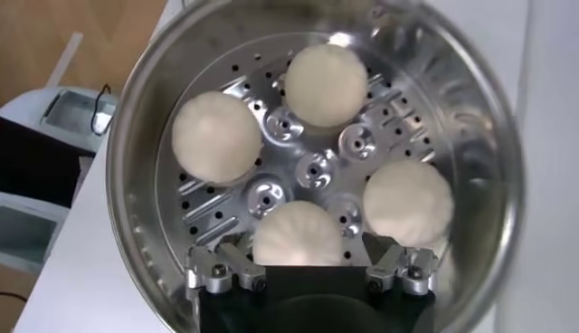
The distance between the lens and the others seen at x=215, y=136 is 22.6 cm.
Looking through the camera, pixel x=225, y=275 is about 14.8 cm away.
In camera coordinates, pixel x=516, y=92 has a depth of 48.7 cm.
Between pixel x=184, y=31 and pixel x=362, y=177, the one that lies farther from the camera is pixel x=362, y=177.
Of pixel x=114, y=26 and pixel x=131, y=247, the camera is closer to pixel x=131, y=247.
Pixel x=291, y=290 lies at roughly 14.7 cm from the camera.
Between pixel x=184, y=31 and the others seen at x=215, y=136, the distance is 8.0 cm.
